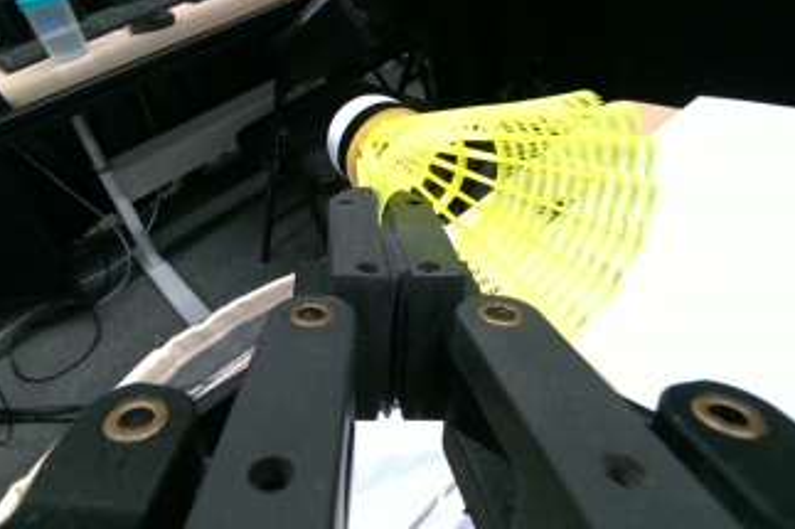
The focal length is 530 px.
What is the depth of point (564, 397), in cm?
5.9
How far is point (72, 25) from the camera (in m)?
1.100
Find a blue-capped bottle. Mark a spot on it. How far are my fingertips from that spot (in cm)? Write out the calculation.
Where the fingertips would meet: at (388, 264), depth ≈ 11.2 cm
Blue-capped bottle: at (52, 20), depth ≈ 108.2 cm
Ahead = object depth - fingertip depth = 108.2 - 11.2 = 97.0 cm
Right of the fingertips ≈ -59.2 cm
Down from the fingertips ≈ -44.1 cm
Straight-line distance = √(ahead² + right² + down²) = √(97.0² + (-59.2)² + (-44.1)²) = 121.9 cm
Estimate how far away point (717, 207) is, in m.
0.463
